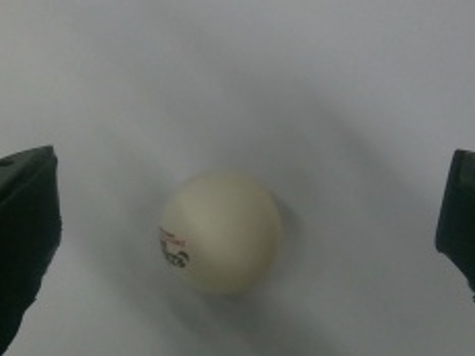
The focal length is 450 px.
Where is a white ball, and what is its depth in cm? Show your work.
Pixel: (221, 219)
Opposite edges: (221, 173), (221, 293)
Apparent span = 293 - 173 = 120 px
Actual span ~ 3.6 cm
Depth = focal length * actual span / apparent span = 450 * 3.6 / 120 = 13.5 cm
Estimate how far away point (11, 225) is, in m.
0.073
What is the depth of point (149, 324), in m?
0.159
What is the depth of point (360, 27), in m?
0.200
